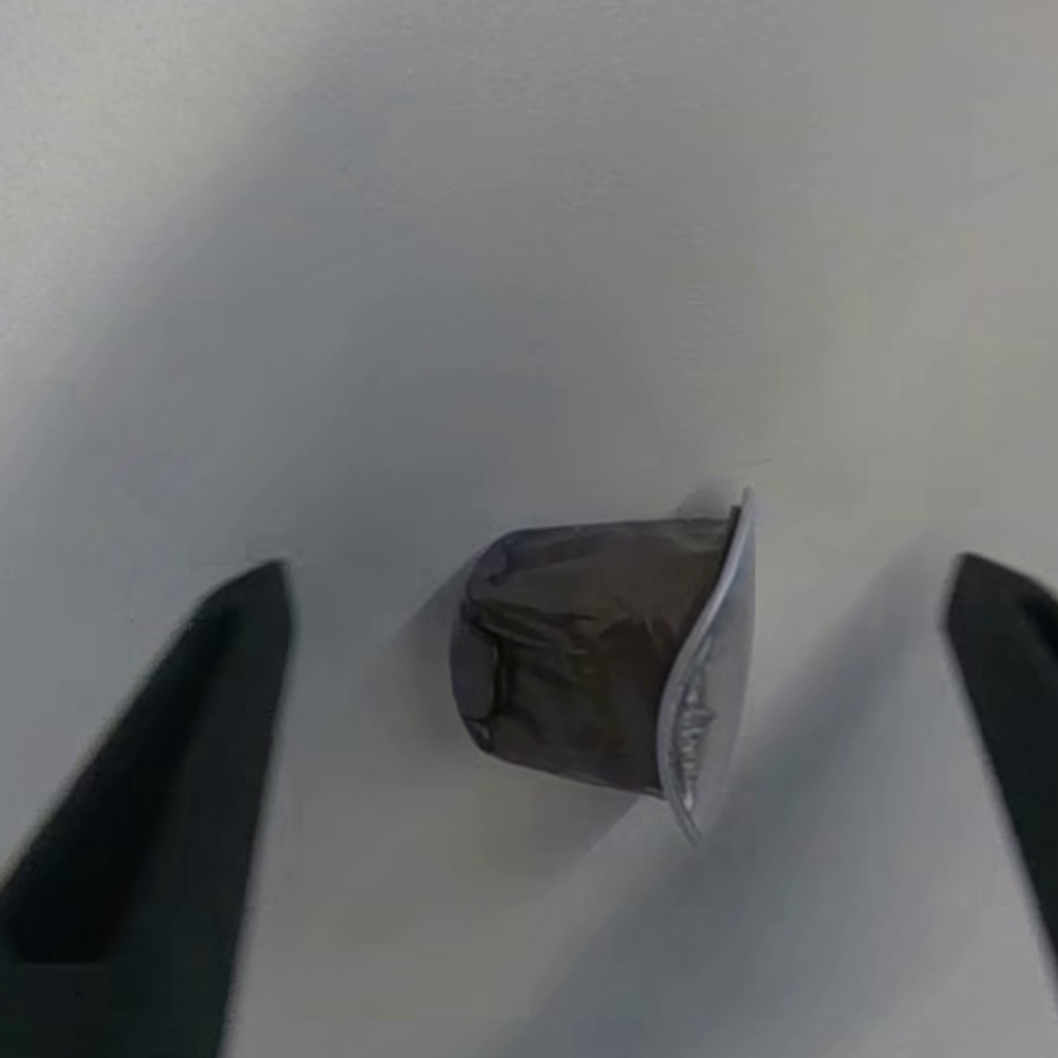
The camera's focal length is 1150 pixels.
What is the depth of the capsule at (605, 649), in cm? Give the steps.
Real size ≈ 3.0 cm
Opposite edges: (454, 624), (749, 673)
Size in the image = √((749 − 454)² + (673 − 624)²) = 299 px
Depth = focal length × real size / size in the image = 1150 × 3.0 / 299 = 11.5 cm
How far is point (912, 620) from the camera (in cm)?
13.7
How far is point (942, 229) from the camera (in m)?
0.118
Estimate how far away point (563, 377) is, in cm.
12.0
